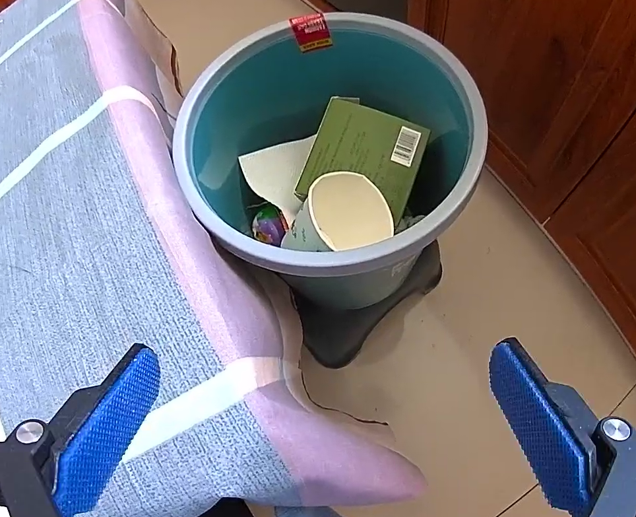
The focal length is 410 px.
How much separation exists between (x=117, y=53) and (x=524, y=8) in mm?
423

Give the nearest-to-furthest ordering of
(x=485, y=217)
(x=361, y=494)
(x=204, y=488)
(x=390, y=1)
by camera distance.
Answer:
(x=204, y=488), (x=361, y=494), (x=390, y=1), (x=485, y=217)

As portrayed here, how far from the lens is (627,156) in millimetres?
345

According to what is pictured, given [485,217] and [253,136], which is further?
[485,217]

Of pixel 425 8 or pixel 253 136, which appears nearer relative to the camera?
pixel 253 136

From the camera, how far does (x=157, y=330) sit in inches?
7.23

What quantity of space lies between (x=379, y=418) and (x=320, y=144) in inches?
18.19

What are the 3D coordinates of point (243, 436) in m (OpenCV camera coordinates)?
(-0.033, 0.078, 0.164)

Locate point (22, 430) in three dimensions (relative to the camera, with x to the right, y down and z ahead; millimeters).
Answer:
(-63, 38, 64)

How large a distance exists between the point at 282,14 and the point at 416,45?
81.3 centimetres

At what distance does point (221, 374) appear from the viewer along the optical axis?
17.4 cm

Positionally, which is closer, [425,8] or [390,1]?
[425,8]

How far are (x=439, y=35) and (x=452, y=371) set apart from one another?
0.533 m

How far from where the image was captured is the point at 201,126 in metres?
0.314

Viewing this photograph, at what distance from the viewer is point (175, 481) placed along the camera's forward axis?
158 mm

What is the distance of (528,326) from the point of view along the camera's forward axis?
2.046 ft

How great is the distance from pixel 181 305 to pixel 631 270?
0.552 m

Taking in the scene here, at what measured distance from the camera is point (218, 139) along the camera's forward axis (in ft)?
1.133

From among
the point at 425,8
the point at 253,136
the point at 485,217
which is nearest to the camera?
the point at 253,136

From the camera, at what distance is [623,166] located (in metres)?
0.360

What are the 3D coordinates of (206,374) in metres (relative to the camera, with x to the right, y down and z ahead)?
(-0.051, 0.053, 0.174)

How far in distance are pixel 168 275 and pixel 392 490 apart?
0.580 feet

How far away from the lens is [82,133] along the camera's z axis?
237 mm
